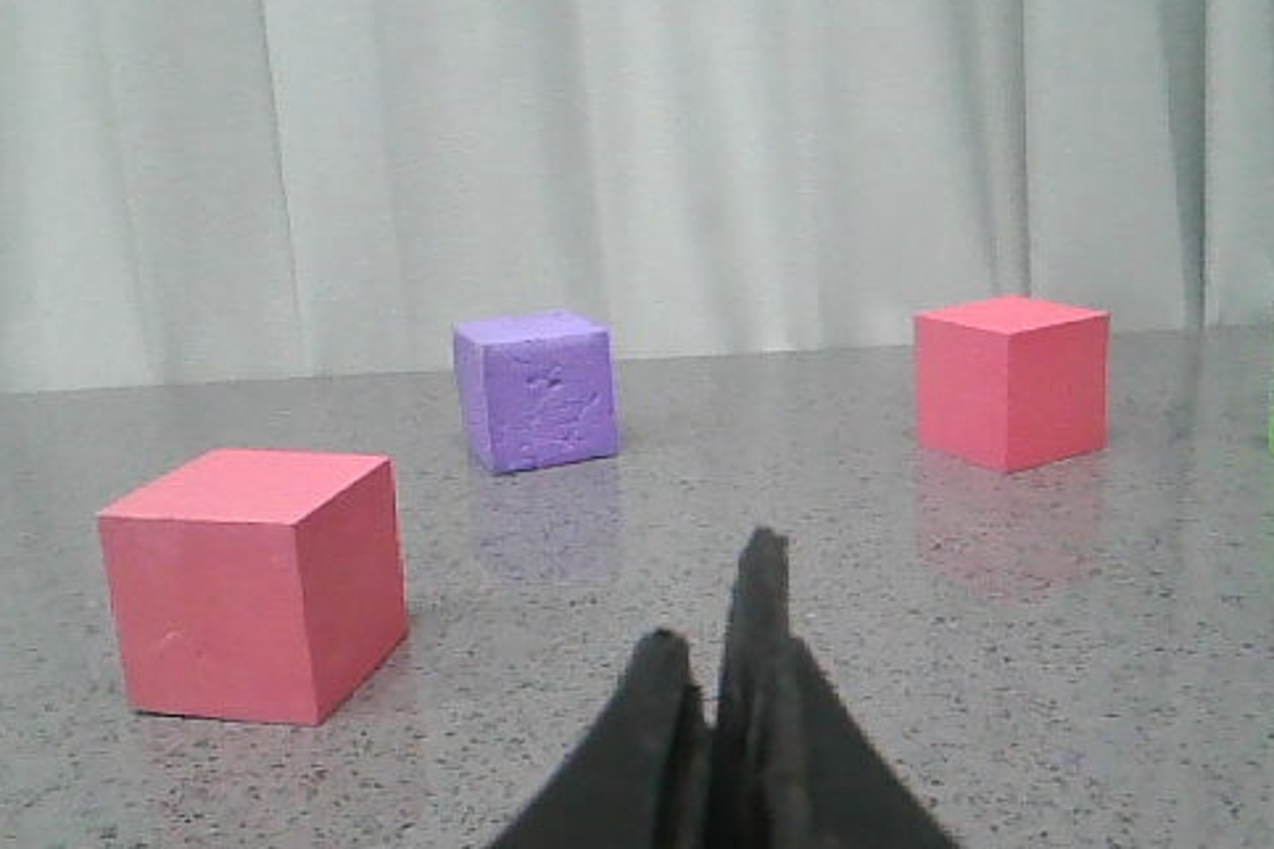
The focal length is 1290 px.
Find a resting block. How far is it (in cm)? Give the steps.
Position in the image: (254, 576)
Edge pixels: (112, 586), (402, 586)
Size in pixels = 402 - 112 = 290 px
Actual size ≈ 8.2 cm
Depth = focal length · actual size / size in pixels = 1290 · 8.2 / 290 = 36.5 cm
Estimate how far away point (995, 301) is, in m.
0.596
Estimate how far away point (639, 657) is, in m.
0.117
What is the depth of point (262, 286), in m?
0.776
